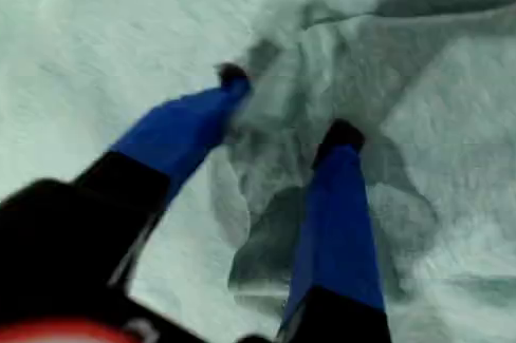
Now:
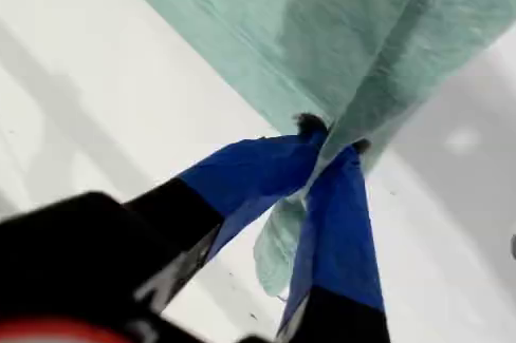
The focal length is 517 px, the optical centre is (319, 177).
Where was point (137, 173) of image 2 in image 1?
out of view
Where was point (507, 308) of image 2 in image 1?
out of view
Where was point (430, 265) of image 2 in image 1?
out of view
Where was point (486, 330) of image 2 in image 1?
out of view
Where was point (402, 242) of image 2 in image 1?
out of view
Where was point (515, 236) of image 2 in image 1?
out of view
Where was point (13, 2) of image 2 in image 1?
out of view
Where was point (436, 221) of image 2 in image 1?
out of view
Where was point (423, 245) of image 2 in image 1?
out of view
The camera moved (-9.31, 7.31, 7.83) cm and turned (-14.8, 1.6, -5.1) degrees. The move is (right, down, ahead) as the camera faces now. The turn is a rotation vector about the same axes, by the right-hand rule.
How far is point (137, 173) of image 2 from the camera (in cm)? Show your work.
In image 1: out of view, so can't triangulate
Depth by eye ≈ 27.3 cm
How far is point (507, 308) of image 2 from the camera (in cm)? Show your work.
In image 1: out of view, so can't triangulate
Depth by eye ≈ 20.1 cm
